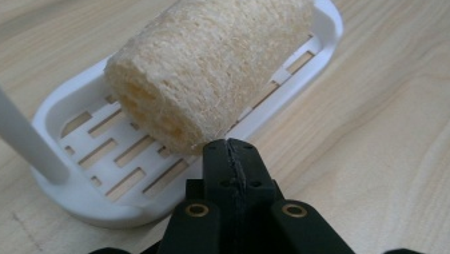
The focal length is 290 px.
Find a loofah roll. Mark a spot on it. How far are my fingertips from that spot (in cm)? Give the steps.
Where the fingertips would meet: at (226, 165), depth ~ 11.4 cm
Loofah roll: at (188, 72), depth ~ 8.8 cm
Ahead = object depth - fingertip depth = 8.8 - 11.4 = -2.6 cm
Right of the fingertips ~ -1.3 cm
Down from the fingertips ~ -3.0 cm
Total distance = sqrt(ahead**2 + right**2 + down**2) = sqrt((-2.6)**2 + (-1.3)**2 + (-3.0)**2) = 4.2 cm
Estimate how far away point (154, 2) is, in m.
0.165
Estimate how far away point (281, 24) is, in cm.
10.4
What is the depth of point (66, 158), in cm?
10.4
